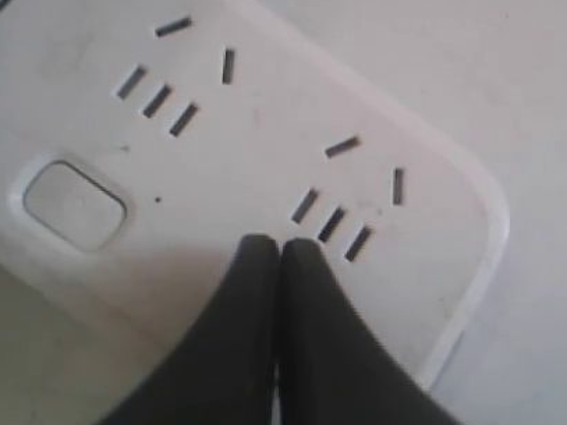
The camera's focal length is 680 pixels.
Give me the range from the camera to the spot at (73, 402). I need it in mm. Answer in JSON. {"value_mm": 143}
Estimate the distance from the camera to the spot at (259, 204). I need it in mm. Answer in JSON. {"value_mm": 132}
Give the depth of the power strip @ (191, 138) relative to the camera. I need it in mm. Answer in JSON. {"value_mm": 133}
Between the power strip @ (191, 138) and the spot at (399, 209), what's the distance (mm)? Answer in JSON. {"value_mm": 43}
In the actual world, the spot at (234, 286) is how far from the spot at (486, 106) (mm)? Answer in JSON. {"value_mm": 87}
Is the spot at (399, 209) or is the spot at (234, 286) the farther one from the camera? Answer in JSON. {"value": "spot at (399, 209)"}
